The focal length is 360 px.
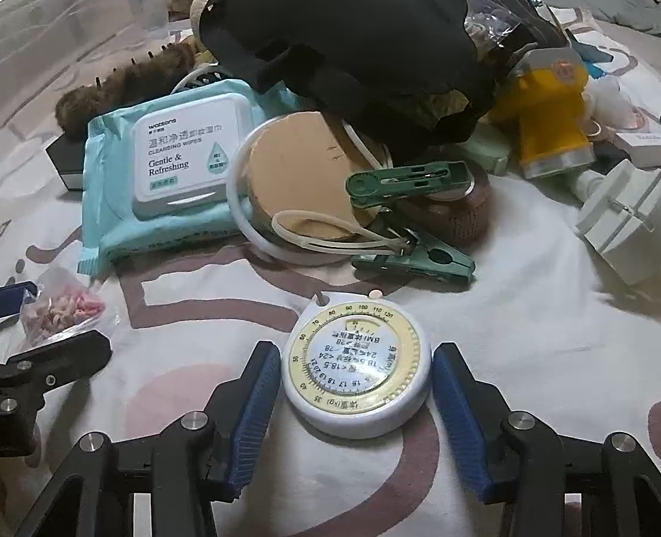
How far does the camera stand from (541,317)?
0.414 feet

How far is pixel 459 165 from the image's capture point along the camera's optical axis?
0.138 m

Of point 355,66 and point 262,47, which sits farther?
point 262,47

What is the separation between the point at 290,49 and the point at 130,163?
10.5cm

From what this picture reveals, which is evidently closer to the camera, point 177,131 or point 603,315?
point 603,315

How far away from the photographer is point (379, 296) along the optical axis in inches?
5.88

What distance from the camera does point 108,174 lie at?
175 mm

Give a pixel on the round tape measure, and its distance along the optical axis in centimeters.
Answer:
(358, 372), 11.0 centimeters

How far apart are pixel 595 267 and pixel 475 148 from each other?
3.91 inches

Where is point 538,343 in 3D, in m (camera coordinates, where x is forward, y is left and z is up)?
(0.119, -0.077, -0.029)

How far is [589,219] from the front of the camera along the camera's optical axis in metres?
0.144

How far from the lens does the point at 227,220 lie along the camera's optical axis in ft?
0.564

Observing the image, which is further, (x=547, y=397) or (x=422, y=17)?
(x=422, y=17)

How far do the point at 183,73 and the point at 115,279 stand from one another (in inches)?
7.17

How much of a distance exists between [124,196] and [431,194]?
0.156 m

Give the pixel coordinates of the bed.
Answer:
(562, 336)

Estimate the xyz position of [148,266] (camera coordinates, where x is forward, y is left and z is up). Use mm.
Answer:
(176, 96, 1)

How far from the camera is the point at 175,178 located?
0.555 ft

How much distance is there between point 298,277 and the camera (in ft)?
0.527
